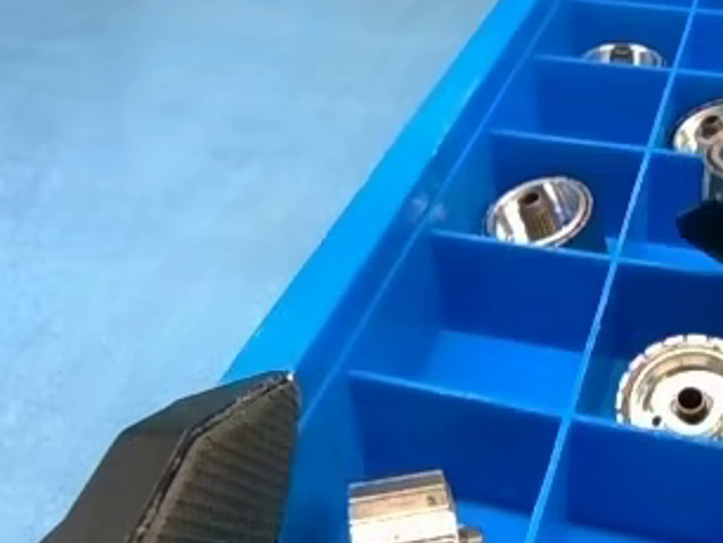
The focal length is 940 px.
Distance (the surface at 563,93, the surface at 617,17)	2.4 inches
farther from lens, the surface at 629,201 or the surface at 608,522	The surface at 629,201
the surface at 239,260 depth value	12.7 inches
